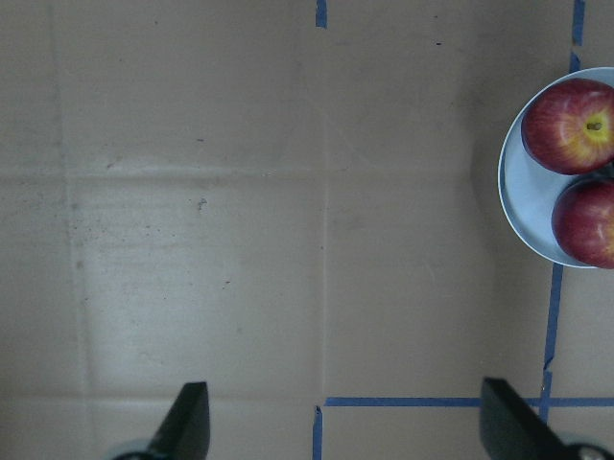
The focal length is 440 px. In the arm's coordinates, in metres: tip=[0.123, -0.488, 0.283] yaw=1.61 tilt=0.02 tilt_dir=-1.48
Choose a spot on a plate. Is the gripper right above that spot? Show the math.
Plate: at (530, 187)
Going straight down, the gripper lands at: (327, 262)
Gap right in the picture ≈ 0.191 m
Gap up in the picture ≈ 0.071 m
Picture right, in the arm's axes = (cos(yaw), sin(yaw)) = (cos(1.61), sin(1.61)) = (-0.039, 0.999)
Picture up, in the arm's axes = (-sin(yaw), cos(yaw)) = (-0.999, -0.039)
Move = gap right * picture right + gap up * picture up = 0.191 * (-0.039, 0.999) + 0.071 * (-0.999, -0.039) = (-0.078, 0.188) m
Goal = tip + move = (0.123, -0.488) + (-0.078, 0.188) = (0.045, -0.300) m
Distance to move = sqrt((-0.078)^2 + 0.188^2) = 0.204 m
Lined up (within 0.02 m)? 0.204 >= 0.02, so no
